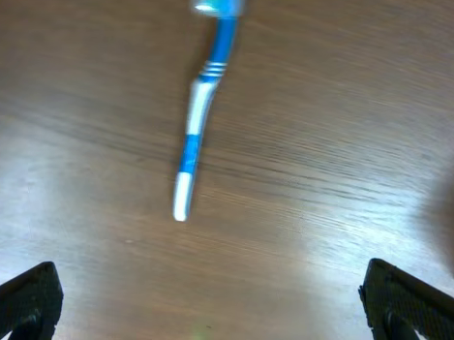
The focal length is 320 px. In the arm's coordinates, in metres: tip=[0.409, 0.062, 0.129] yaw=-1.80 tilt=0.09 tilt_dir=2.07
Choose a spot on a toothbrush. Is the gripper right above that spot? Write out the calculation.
Toothbrush: at (208, 78)
Where the gripper would land: (228, 116)
Gap right in the image ≈ -0.012 m
Gap up in the image ≈ 0.026 m
Image right, in the arm's axes = (cos(yaw), sin(yaw)) = (cos(-1.80), sin(-1.80)) = (-0.227, -0.974)
Image up, in the arm's axes = (-sin(yaw), cos(yaw)) = (0.974, -0.227)
Move = gap right × image right + gap up × image up = -0.012 × (-0.227, -0.974) + 0.026 × (0.974, -0.227) = (0.028, 0.006) m
Goal = tip + move = (0.409, 0.062) + (0.028, 0.006) = (0.437, 0.068) m
Distance to move = √(0.028² + 0.006²) = 0.029 m
Lined up (within 0.02 m)? 0.029 ≥ 0.02, so no
